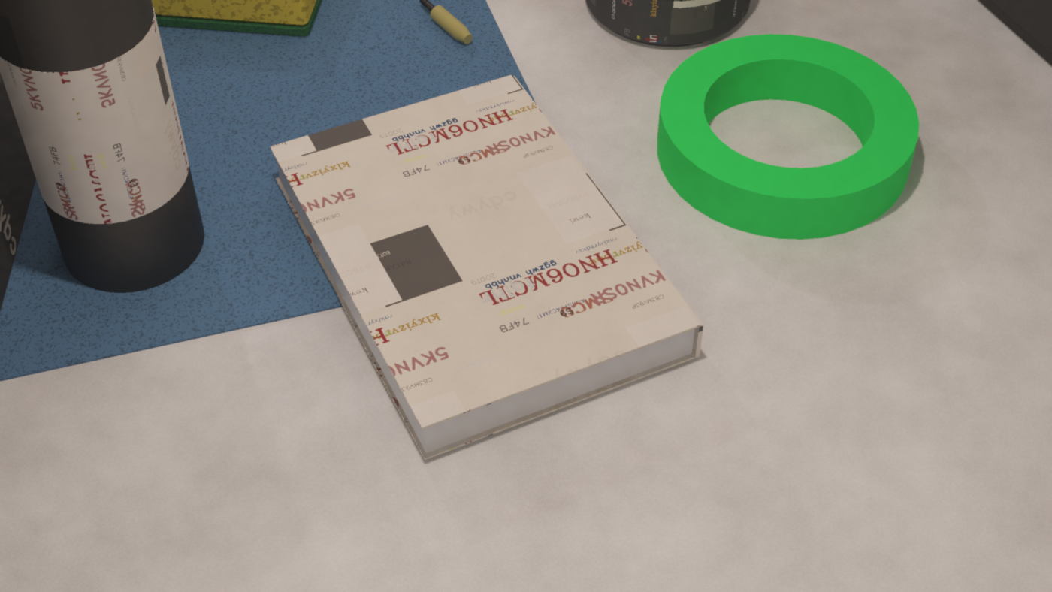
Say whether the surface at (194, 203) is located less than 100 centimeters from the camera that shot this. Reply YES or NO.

YES

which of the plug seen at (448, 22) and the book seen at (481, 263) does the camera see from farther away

The plug.

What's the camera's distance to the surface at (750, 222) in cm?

The depth is 61.8 centimeters.

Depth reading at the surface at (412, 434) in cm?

Estimated at 54.4 centimeters.

